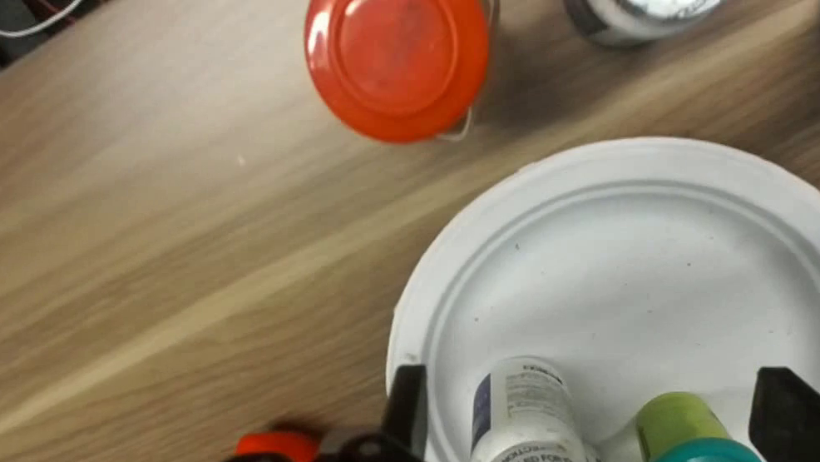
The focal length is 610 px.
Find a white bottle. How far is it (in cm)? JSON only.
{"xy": [527, 448], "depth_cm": 21.2}
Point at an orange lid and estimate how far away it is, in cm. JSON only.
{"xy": [394, 51], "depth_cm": 14.2}
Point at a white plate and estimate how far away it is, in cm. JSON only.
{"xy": [653, 263], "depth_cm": 26.7}
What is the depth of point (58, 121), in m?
0.255
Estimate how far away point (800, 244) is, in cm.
24.6
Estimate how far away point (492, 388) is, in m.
0.263
